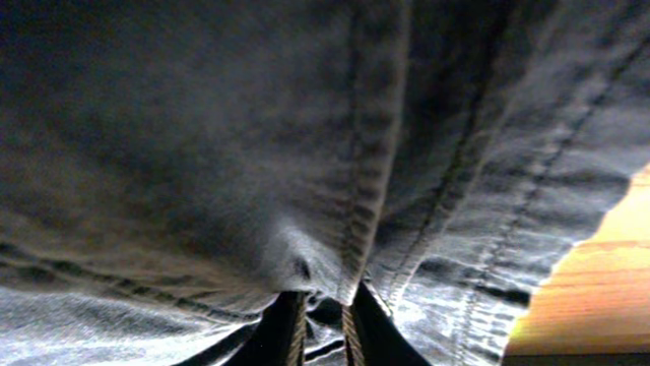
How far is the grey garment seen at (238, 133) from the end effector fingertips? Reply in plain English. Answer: From the end effector fingertips to the grey garment seen at (238, 133) it is 0.061 m.
